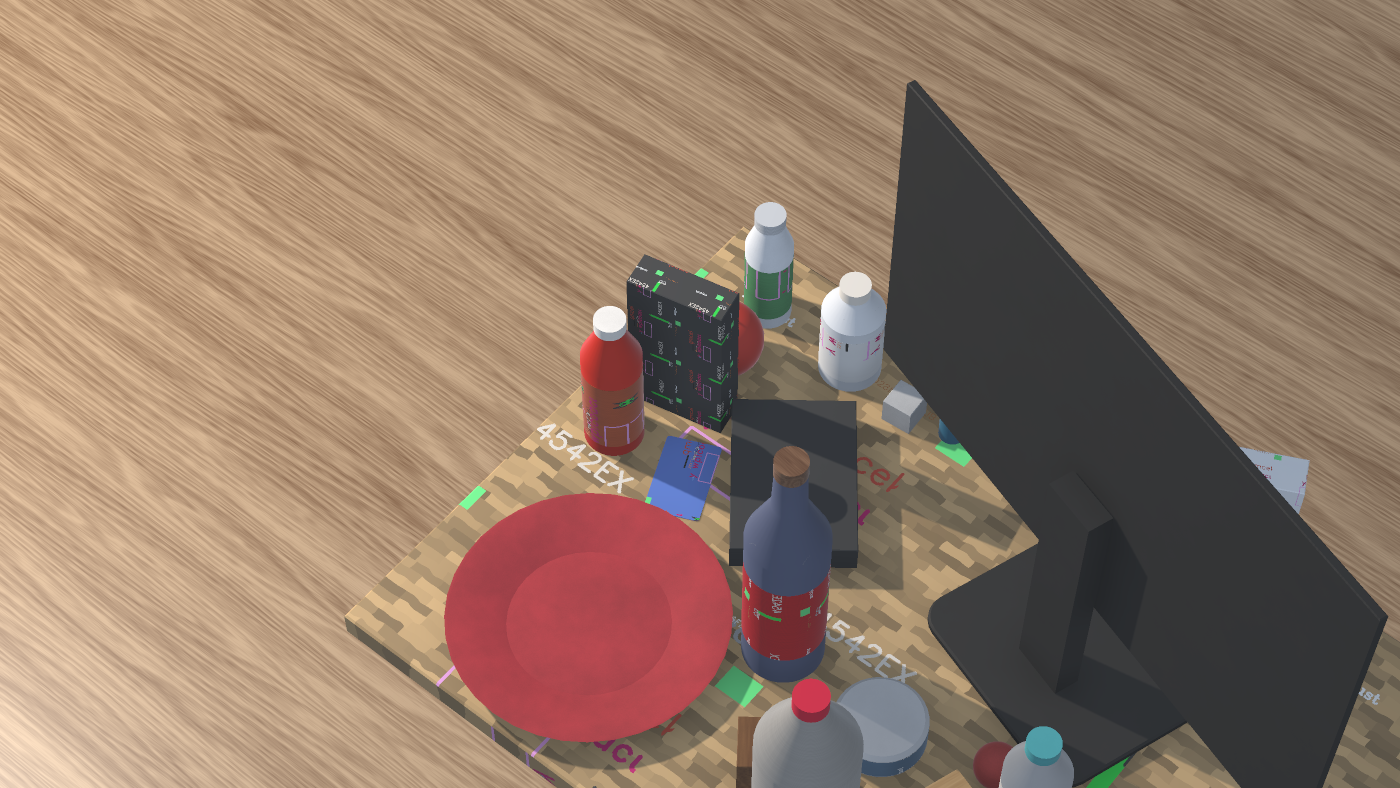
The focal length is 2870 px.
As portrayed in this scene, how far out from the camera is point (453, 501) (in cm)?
349.7

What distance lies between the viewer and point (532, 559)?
8.648 ft

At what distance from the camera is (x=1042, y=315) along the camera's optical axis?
2288 mm

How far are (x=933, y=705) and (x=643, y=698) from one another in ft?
0.849

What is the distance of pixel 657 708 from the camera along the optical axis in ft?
8.323

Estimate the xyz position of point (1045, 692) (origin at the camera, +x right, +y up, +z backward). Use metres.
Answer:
(0.308, -0.266, -2.552)

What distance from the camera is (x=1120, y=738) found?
8.287 ft

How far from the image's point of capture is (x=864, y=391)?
2.753 metres

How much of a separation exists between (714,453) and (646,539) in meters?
0.121

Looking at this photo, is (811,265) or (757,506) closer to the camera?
(757,506)

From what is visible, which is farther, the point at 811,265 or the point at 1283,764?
the point at 811,265

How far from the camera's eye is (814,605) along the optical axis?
8.122 ft

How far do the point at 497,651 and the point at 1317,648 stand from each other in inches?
30.88

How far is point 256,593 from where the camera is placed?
11.228 feet

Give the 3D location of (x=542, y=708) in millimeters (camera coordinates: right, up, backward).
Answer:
(-140, -279, -2541)

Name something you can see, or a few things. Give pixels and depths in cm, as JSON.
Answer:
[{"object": "plate", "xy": [588, 617], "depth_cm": 260.4}, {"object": "bottle", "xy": [612, 385], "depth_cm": 261.5}]

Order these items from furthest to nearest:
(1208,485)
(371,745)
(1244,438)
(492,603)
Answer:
(1244,438) → (371,745) → (492,603) → (1208,485)

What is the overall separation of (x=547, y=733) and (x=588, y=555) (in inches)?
7.72
